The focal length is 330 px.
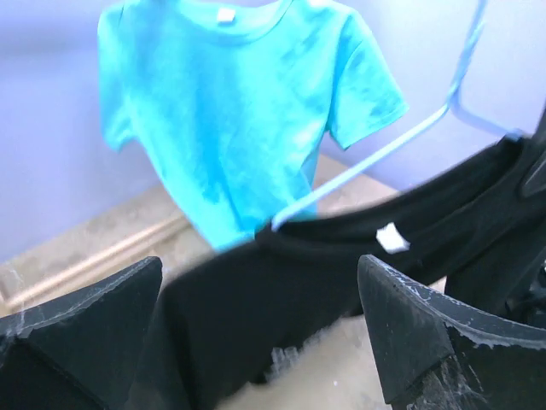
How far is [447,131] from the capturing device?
776mm

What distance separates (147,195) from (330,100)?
503 millimetres

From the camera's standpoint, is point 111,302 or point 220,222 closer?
point 111,302

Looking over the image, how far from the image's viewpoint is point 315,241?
0.231 m

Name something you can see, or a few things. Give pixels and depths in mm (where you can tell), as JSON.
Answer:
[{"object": "black cloth", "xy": [257, 299], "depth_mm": 241}, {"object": "teal t-shirt", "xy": [240, 102], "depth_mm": 576}, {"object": "hanger wire", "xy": [371, 158]}]

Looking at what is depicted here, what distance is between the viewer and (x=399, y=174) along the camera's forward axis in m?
0.913

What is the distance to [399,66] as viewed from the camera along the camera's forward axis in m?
0.780

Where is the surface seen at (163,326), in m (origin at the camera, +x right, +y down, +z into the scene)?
(-0.074, 0.077, 0.214)

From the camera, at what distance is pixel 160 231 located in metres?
0.693

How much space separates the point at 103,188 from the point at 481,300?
0.738 metres

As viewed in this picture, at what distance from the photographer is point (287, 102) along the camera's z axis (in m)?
0.556

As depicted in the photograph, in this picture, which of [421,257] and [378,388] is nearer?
[421,257]

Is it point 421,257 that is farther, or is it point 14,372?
point 421,257

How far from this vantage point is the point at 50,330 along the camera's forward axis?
2.95 inches

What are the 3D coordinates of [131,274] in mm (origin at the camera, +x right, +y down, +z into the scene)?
(-52, 24, 119)

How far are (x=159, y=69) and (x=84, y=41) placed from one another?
144mm

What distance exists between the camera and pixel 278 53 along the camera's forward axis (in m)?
0.520

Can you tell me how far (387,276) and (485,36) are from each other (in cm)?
74.2
